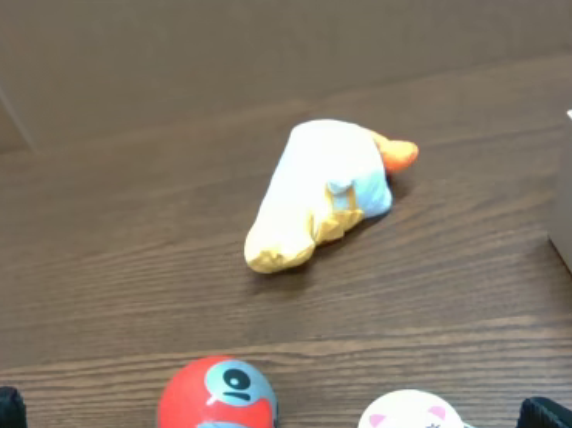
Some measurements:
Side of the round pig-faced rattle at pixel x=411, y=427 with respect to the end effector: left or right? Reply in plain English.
In the photo, the round pig-faced rattle at pixel x=411, y=427 is found to the right of the gripper.

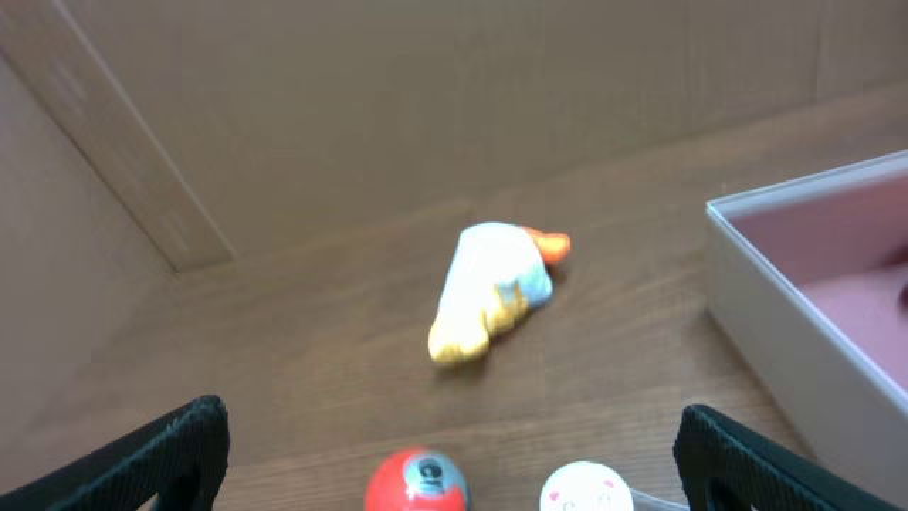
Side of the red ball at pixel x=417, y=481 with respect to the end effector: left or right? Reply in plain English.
In the photo, the red ball at pixel x=417, y=481 is found to the left of the gripper.

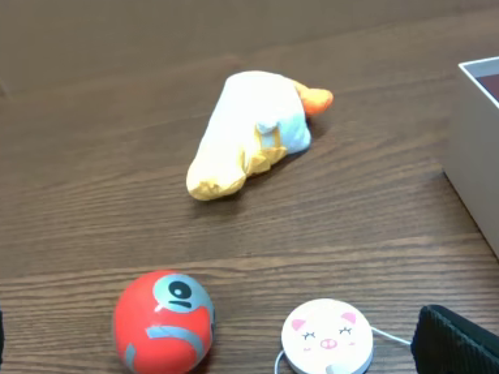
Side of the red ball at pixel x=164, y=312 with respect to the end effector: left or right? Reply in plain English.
In the photo, the red ball at pixel x=164, y=312 is found to the left of the gripper.

